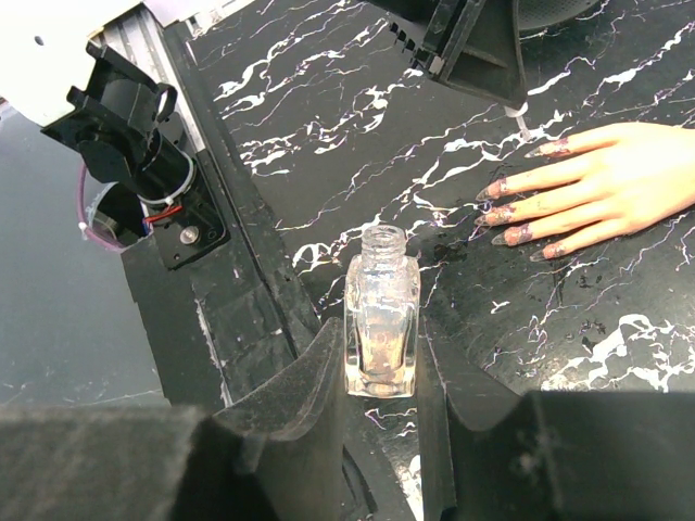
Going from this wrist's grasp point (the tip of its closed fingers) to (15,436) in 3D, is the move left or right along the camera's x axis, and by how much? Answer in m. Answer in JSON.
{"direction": "left", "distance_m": 0.029}

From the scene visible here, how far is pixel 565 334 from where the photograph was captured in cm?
33.6

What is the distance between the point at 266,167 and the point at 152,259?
0.147 metres

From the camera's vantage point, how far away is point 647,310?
323mm

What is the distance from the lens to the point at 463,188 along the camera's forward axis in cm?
41.2

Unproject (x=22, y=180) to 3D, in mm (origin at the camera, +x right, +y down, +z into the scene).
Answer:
(-394, -97, 608)

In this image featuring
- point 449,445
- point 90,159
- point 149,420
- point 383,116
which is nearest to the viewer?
point 149,420

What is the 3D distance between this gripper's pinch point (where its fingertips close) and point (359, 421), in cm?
23.8

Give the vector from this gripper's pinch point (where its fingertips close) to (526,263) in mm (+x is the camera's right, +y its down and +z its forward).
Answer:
(137, -17, 217)

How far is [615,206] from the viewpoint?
0.334 m

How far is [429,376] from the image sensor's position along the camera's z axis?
94 millimetres

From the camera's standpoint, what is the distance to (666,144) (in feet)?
1.067

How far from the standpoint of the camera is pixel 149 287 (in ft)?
1.568

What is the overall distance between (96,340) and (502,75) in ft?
1.416

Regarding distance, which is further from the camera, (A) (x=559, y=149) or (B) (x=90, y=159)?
(B) (x=90, y=159)

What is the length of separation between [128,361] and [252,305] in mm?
128

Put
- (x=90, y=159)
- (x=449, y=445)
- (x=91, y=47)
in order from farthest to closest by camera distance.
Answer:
(x=90, y=159)
(x=91, y=47)
(x=449, y=445)

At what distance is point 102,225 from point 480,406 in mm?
546

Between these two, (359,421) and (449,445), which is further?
(359,421)

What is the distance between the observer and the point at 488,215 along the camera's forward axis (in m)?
0.382

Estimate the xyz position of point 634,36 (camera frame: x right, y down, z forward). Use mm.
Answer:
(270, -211, 418)

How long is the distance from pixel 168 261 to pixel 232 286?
0.077 meters

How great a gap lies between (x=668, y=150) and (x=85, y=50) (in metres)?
0.450

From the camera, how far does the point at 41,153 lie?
618mm

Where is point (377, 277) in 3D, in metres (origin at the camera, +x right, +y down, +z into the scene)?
(0.008, 0.004, 0.125)

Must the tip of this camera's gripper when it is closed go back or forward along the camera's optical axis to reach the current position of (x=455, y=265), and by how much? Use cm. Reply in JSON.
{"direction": "forward", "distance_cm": 23.6}

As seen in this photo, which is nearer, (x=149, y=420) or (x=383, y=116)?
(x=149, y=420)
